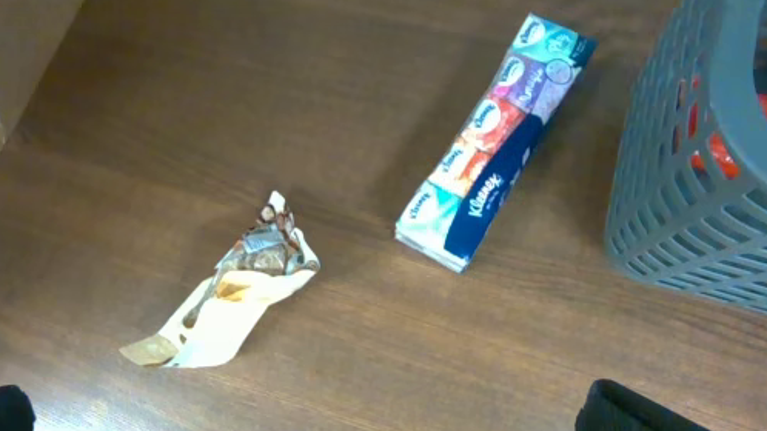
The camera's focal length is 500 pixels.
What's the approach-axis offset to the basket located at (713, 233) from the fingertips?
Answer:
Roughly 19.3 cm ahead of the tips.
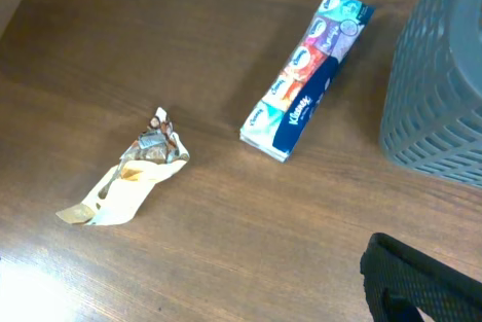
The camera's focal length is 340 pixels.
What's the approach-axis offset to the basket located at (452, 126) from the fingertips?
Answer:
Roughly 18.2 cm ahead of the tips.
